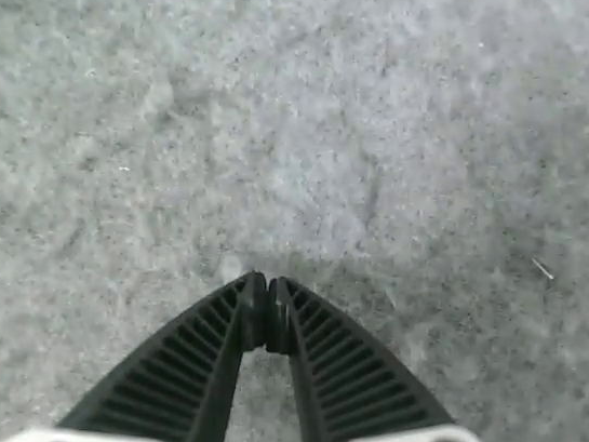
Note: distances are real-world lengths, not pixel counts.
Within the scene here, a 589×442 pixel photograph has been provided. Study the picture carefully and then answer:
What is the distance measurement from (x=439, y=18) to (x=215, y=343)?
4.92 inches

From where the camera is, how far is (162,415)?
0.085m

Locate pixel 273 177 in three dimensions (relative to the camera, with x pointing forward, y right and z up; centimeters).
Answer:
(15.6, -0.7, 1.4)

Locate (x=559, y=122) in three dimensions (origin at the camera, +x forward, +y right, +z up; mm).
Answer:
(159, 85, 32)

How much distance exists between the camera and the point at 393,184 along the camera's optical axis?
0.157 metres

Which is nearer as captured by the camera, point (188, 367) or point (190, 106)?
point (188, 367)

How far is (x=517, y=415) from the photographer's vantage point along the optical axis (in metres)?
0.153

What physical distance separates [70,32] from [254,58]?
0.061 meters

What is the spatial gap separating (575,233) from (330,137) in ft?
0.272

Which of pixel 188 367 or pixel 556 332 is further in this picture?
pixel 556 332

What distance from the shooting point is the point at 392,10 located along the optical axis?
161 millimetres

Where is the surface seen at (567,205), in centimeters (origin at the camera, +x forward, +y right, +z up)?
(15.7, 8.7, 0.5)

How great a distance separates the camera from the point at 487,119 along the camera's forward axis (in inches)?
6.24

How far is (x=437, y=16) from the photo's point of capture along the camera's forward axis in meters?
0.161

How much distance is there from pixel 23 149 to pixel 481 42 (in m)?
0.152

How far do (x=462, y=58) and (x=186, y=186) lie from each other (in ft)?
0.323

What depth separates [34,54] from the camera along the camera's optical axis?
15.8cm

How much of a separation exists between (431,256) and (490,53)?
6.9 cm

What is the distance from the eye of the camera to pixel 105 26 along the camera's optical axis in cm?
15.9

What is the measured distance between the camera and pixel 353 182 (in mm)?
156

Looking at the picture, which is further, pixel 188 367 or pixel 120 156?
pixel 120 156
